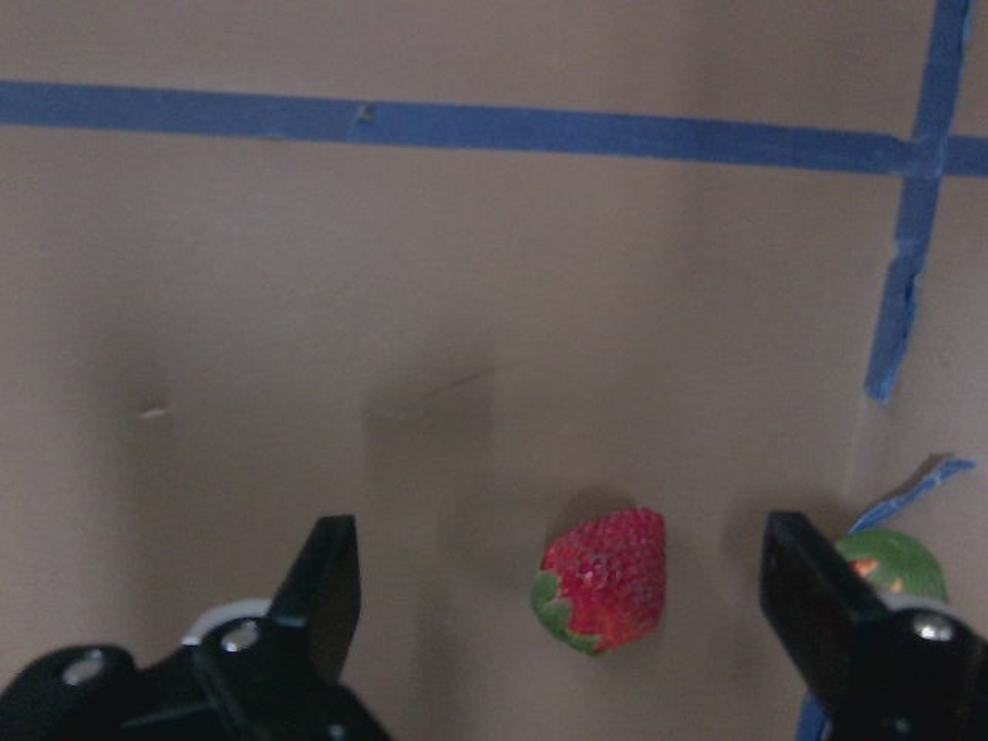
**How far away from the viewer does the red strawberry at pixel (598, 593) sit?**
roughly 0.169 m

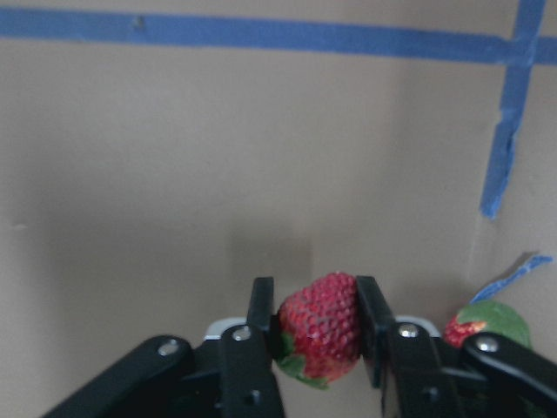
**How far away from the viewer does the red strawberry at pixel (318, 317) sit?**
roughly 0.134 m

